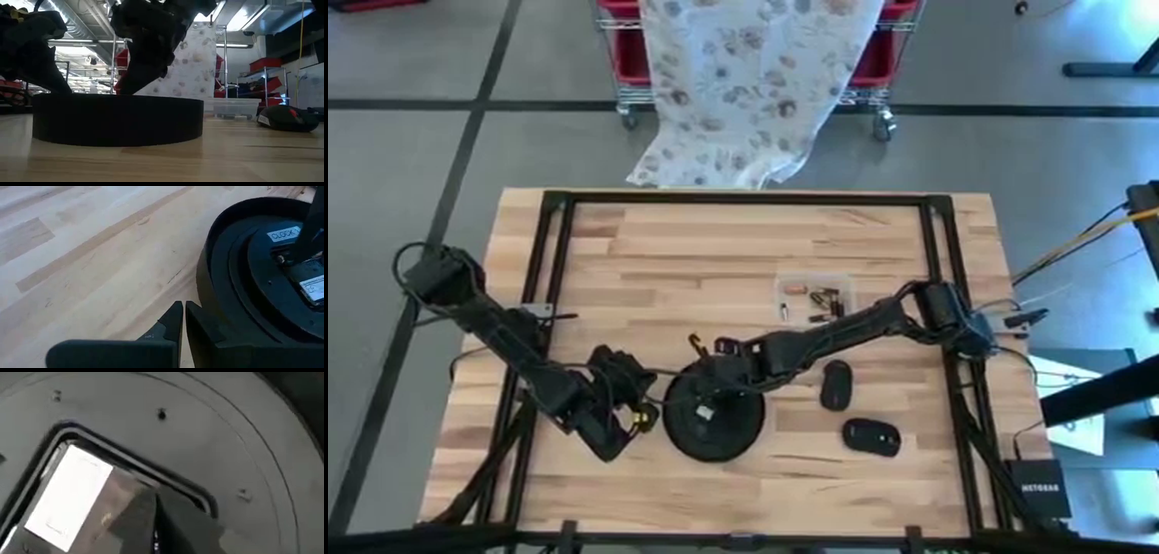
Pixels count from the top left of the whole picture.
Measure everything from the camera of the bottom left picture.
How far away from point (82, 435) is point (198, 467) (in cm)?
4.6

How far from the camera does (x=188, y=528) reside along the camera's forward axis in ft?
0.252

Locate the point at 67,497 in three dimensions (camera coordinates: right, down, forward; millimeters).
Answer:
(-36, 13, 123)

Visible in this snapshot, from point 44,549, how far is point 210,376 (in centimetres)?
9.4

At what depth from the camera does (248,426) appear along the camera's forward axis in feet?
0.446

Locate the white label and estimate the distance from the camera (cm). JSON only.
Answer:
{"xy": [68, 503], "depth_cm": 12.3}

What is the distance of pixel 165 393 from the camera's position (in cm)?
13.3

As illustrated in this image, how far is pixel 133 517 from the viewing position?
0.081 m

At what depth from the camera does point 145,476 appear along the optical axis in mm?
127

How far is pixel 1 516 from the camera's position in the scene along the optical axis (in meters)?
0.124

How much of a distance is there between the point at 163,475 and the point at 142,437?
1.7cm

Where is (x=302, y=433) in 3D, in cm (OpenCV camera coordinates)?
(5.7, -1.2, 14.2)

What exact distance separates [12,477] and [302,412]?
12.0cm

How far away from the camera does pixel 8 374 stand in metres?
0.131

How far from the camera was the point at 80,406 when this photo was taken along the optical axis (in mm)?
130
